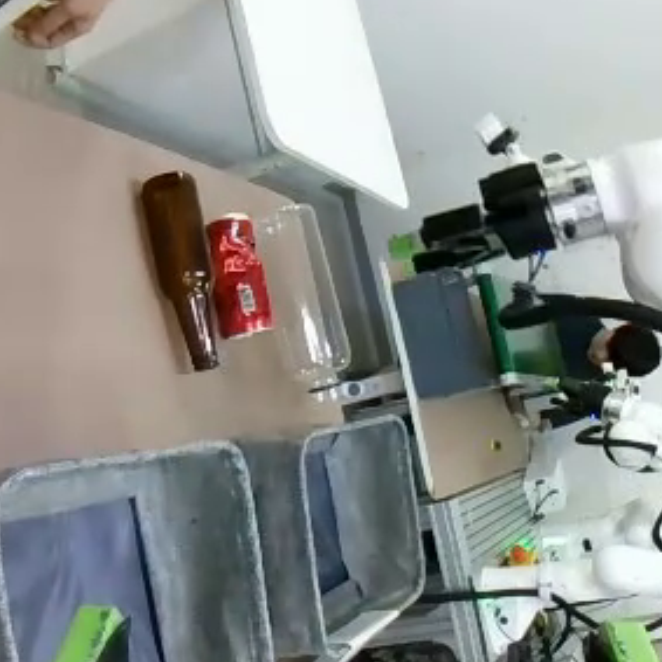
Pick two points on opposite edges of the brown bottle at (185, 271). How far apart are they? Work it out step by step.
Real size ≈ 19.6 cm
Edges: (164, 173), (206, 368)
Size in pixels = √((206 - 164)² + (368 - 173)²) = 199 px
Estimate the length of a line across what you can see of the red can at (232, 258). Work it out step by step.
Real size ≈ 13.2 cm
Edges: (224, 216), (248, 335)
Size in pixels = √((248 - 224)² + (335 - 216)²) = 121 px
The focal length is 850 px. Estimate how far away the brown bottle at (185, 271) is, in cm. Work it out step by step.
Distance from the camera = focal length · real size / size in pixels = 850 · 19.6 / 199 = 83.7 cm
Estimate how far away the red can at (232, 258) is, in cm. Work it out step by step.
Distance from the camera = focal length · real size / size in pixels = 850 · 13.2 / 121 = 92.7 cm
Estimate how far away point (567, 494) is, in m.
2.858
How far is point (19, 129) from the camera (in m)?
0.672
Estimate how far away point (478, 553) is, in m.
2.058
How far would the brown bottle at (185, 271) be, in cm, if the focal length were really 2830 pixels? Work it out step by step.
Distance from the camera = focal length · real size / size in pixels = 2830 · 19.6 / 199 = 278.7 cm
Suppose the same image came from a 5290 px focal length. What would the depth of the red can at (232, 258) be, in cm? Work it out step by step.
Distance from the camera = focal length · real size / size in pixels = 5290 · 13.2 / 121 = 577.1 cm
